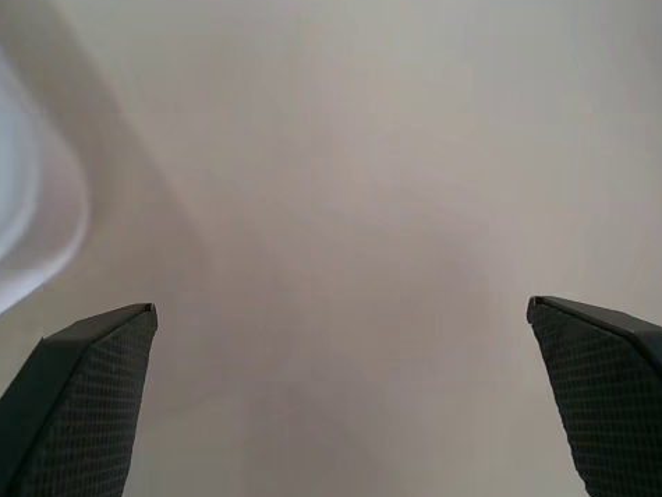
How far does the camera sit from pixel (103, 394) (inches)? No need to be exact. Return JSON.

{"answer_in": 3}

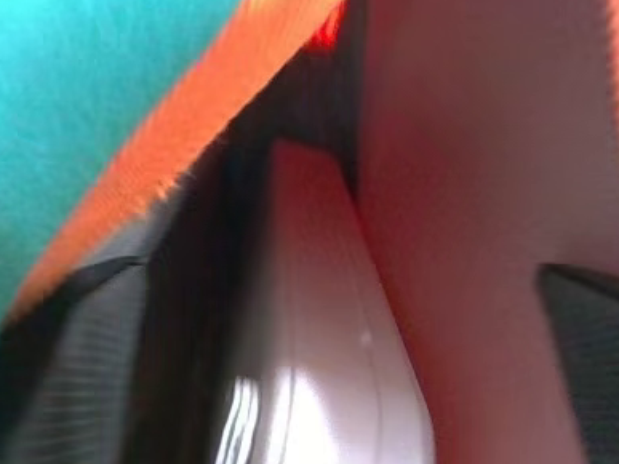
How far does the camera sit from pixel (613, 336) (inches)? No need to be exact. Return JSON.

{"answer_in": 3}

